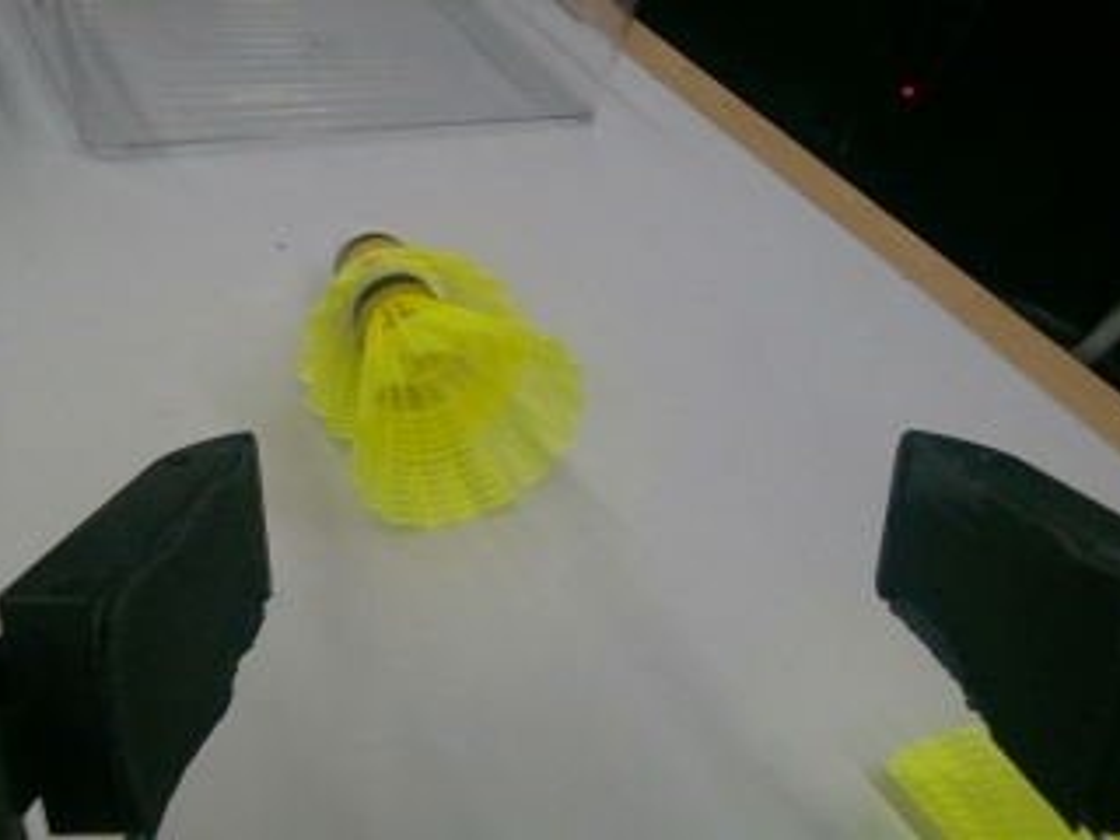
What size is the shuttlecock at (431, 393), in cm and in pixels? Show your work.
True size ≈ 8.2 cm
Edges: (325, 287), (526, 487)
Apparent size = √((526 - 325)² + (487 - 287)²) = 284 px
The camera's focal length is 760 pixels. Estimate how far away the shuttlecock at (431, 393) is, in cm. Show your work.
Depth = focal length · true size / apparent size = 760 · 8.2 / 284 = 21.9 cm
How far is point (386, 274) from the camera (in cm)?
21.0
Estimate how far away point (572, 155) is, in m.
0.376
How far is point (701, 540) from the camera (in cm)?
23.6
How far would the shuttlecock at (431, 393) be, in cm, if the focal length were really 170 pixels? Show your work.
Depth = focal length · true size / apparent size = 170 · 8.2 / 284 = 4.9 cm
